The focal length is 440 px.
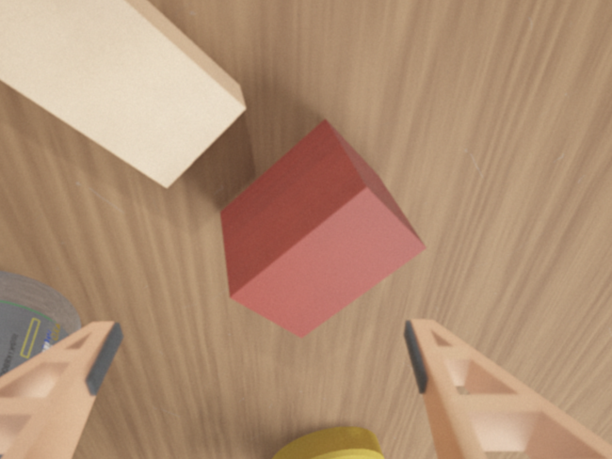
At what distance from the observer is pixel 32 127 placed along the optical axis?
145 mm

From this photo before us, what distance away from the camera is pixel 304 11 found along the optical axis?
0.142 meters

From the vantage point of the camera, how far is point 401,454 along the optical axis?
387 millimetres

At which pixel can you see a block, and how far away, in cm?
[99,62], 11.8 cm

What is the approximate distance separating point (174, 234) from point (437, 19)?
13.2 centimetres

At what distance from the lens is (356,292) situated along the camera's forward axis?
0.159 meters

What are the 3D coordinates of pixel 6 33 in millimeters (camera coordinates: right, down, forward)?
(-77, -50, 109)

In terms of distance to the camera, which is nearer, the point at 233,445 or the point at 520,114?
the point at 520,114

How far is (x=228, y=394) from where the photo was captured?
0.885 ft

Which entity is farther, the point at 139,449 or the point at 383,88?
the point at 139,449

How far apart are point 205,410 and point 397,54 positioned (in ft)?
0.769

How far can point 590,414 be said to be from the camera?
426 mm

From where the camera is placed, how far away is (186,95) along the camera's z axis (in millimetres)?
129

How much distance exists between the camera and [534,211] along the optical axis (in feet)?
0.744

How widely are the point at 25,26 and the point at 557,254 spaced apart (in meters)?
0.270

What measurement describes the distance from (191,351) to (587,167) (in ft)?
0.733

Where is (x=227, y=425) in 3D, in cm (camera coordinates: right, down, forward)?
(-5.3, 13.1, 29.2)

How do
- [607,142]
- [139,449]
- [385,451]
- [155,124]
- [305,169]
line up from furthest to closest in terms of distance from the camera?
1. [385,451]
2. [139,449]
3. [607,142]
4. [305,169]
5. [155,124]
